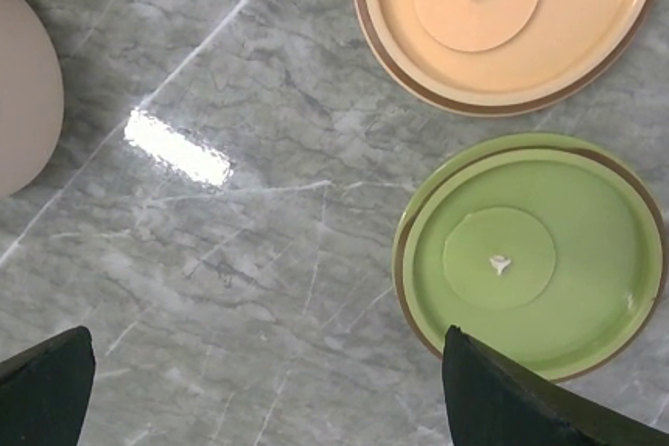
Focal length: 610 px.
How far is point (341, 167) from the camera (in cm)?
27.8
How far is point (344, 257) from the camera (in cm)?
29.2
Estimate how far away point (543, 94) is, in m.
0.240
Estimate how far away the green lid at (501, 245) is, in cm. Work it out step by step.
True size ~ 11.0 cm
Opposite edges: (402, 223), (663, 281)
Size in the image = sqrt((663 - 402)**2 + (281 - 223)**2) = 267 px
Depth = focal length * true size / size in the image = 610 * 11.0 / 267 = 25.1 cm
